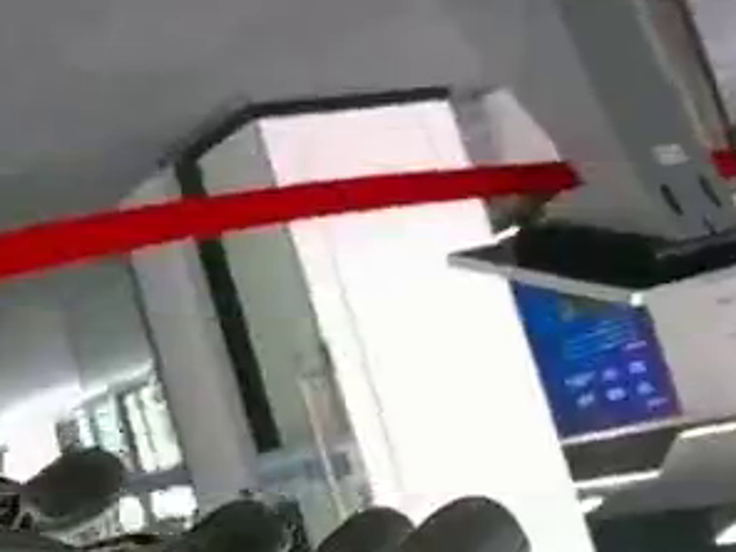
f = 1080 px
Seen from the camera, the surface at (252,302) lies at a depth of 364.3 cm.
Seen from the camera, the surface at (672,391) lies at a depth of 707.2 cm.
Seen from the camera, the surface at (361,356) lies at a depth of 337.5 cm.
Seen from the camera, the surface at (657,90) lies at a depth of 156.5 cm.
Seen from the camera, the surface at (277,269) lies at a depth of 351.2 cm.
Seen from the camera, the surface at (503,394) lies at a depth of 369.8 cm.
